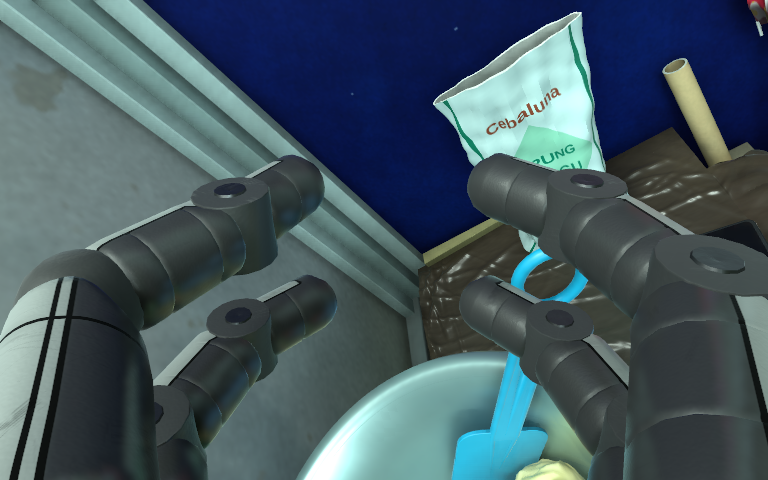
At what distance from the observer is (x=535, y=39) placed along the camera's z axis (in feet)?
1.612

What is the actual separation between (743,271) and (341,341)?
584 mm

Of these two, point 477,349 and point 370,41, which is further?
point 477,349

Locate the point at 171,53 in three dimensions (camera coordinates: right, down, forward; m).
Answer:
(-0.221, -0.194, 0.515)

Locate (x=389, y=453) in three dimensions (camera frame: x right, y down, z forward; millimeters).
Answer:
(4, 157, 363)

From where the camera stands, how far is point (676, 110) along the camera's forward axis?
25.44 inches

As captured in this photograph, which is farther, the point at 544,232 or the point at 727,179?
the point at 727,179

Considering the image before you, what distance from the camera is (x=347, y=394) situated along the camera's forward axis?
23.31 inches

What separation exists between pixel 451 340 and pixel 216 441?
0.368m

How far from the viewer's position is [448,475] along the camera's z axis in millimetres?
385

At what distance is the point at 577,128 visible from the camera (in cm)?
53.2

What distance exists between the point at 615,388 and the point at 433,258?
2.240 feet

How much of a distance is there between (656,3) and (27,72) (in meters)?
0.626

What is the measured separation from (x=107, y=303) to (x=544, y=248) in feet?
0.280

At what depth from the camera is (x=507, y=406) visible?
29.4cm

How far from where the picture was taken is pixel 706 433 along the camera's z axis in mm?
49

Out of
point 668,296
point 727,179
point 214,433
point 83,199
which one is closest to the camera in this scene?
point 668,296

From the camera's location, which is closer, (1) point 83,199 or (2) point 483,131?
(1) point 83,199

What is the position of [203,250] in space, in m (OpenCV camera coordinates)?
(-0.033, 0.002, 0.092)

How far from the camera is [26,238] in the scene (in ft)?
1.182

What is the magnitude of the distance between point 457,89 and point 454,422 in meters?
0.338

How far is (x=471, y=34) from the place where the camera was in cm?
54.8

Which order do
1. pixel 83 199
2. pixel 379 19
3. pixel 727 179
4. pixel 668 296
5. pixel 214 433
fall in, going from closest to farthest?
1. pixel 668 296
2. pixel 214 433
3. pixel 83 199
4. pixel 379 19
5. pixel 727 179
